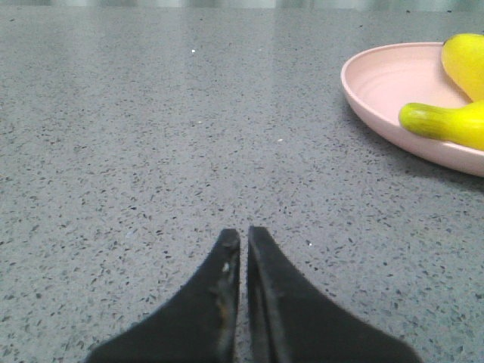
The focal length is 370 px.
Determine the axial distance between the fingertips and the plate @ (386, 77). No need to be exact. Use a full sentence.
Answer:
The forward offset of the plate from the gripper's fingertips along the gripper's pointing direction is 9 inches.
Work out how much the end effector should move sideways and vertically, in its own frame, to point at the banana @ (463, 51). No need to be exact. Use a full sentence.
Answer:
In the gripper's frame, pointing the fingers straight at the banana @ (463, 51) calls for a shift of 7 inches right and 2 inches up.
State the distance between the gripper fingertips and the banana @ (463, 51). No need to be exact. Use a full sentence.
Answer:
The banana @ (463, 51) lies roughly 11 inches from the fingertips.
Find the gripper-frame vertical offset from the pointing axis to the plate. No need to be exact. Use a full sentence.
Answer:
Aligning the fingers with the plate, as seen in the wrist camera, takes a vertical move of 1 inch up.
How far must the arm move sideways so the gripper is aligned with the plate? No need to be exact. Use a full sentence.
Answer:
To be in line with the plate, the fingertips should slide 5 inches right.
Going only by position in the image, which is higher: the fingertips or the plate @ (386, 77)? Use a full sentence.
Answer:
The plate @ (386, 77) is higher in the image.
